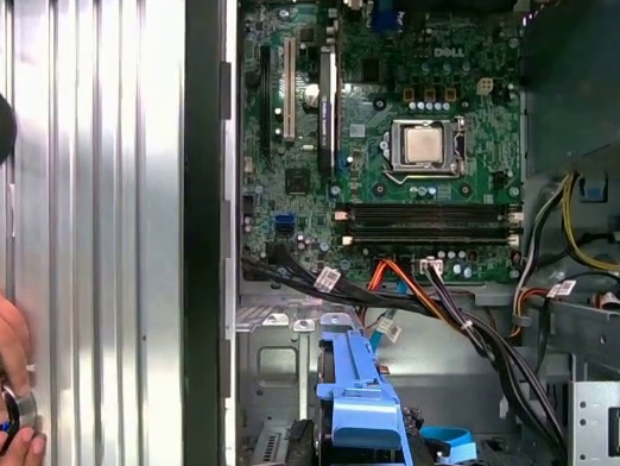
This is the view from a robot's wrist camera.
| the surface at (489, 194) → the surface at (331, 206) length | 14 centimetres. |
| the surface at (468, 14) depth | 42 centimetres. |
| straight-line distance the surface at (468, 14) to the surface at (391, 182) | 16 centimetres. |
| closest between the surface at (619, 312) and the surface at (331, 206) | The surface at (619, 312). |
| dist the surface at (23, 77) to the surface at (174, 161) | 16 centimetres. |
